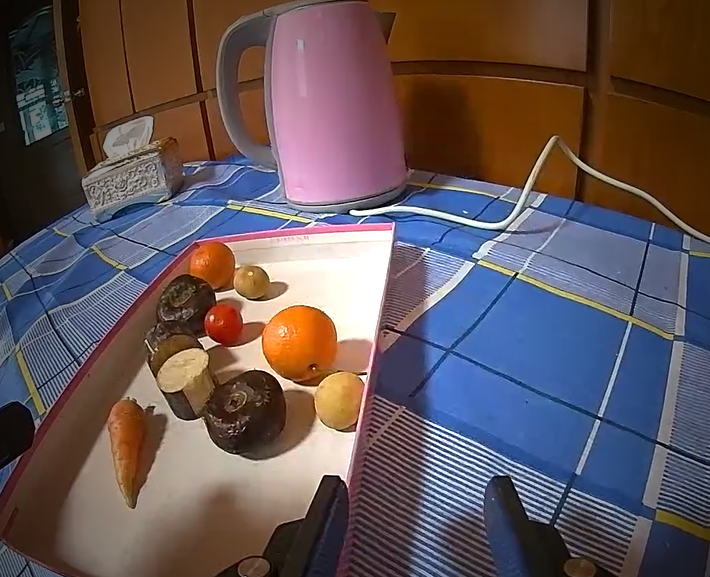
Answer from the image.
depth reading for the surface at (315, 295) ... 31.8 cm
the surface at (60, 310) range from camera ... 38.8 cm
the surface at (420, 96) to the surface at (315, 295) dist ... 37.2 cm
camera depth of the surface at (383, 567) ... 14.0 cm
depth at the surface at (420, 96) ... 54.6 cm
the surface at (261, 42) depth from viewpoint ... 40.9 cm
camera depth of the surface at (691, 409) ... 18.8 cm
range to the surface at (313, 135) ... 42.9 cm
